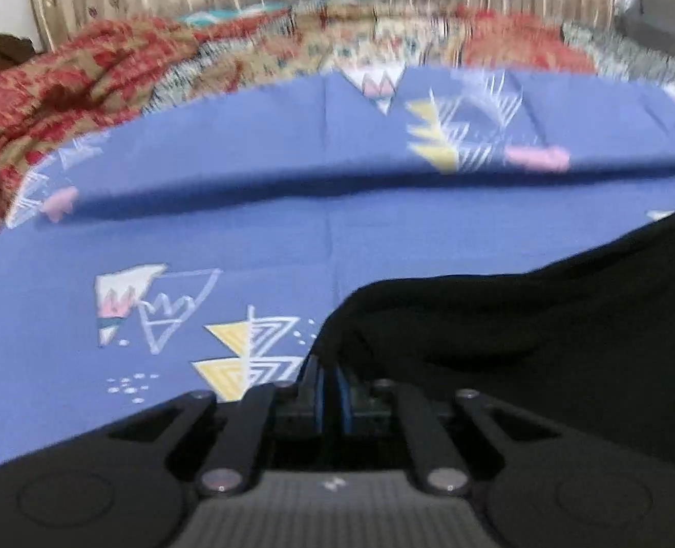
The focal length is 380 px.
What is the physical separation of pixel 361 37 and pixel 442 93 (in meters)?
0.208

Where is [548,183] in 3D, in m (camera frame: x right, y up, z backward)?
(0.238, 0.102, -0.374)

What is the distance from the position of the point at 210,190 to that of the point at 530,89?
41.4cm

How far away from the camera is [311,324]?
0.261m

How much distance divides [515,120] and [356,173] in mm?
206

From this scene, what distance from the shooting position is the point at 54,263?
1.137ft

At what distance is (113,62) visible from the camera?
53.8 centimetres

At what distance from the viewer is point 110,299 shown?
30.0 centimetres

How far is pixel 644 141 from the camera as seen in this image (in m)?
0.370

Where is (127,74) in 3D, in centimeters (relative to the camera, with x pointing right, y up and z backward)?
(-37.2, 35.4, -53.1)

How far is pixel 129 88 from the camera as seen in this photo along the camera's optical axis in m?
0.527

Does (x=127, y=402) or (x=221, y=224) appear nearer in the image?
(x=127, y=402)

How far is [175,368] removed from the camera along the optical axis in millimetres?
237

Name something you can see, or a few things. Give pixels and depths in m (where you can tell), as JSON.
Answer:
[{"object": "black pants", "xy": [529, 334]}, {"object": "red patterned quilt", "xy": [43, 94], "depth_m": 0.467}, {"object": "blue patterned bed sheet", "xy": [222, 231], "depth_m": 0.360}]

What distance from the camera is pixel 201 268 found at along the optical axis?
0.318m

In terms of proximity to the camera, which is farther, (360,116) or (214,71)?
(214,71)

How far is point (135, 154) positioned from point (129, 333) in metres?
0.271

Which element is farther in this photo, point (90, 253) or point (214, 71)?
point (214, 71)
